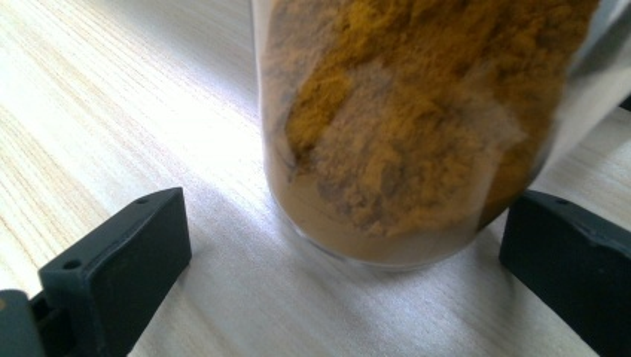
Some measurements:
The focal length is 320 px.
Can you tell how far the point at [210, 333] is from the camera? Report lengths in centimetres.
~10.8 cm
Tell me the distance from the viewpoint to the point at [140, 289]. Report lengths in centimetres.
~7.2 cm
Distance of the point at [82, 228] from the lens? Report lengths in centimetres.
~12.5 cm
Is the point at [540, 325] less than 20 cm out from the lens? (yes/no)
yes
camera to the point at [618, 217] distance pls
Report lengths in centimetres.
~13.3 cm
